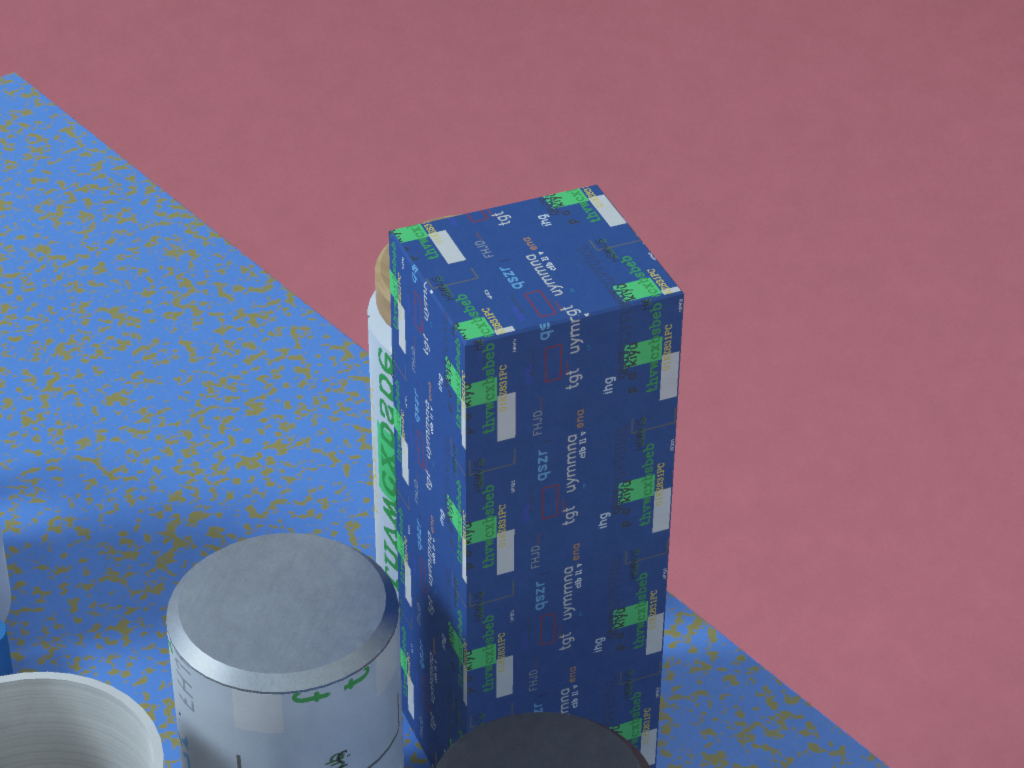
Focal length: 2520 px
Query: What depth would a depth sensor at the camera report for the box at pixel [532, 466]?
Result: 0.78 meters
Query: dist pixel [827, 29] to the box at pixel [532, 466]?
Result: 2.35 meters
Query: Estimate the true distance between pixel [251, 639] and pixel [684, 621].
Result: 0.22 meters
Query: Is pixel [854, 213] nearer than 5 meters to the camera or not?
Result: Yes
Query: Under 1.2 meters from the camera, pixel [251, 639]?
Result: Yes
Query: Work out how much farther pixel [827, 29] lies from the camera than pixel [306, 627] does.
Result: 2.26 meters
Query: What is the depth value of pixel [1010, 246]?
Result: 2.69 meters
